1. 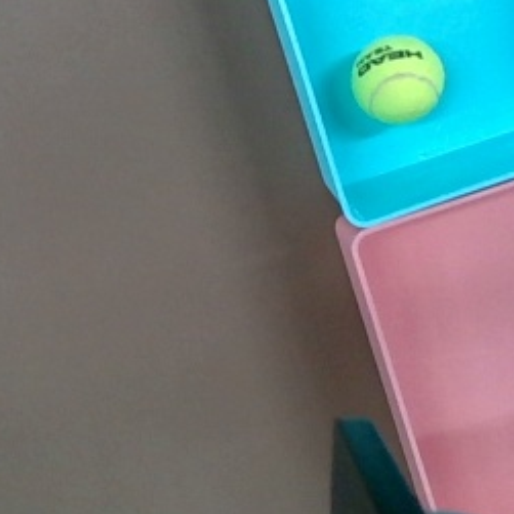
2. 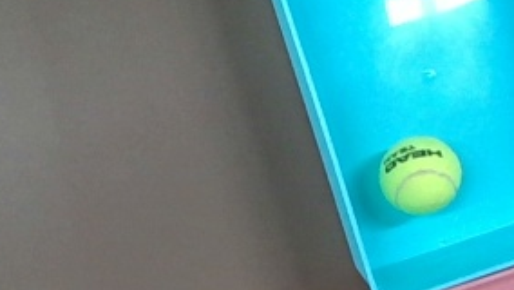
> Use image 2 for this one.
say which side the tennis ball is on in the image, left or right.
Right.
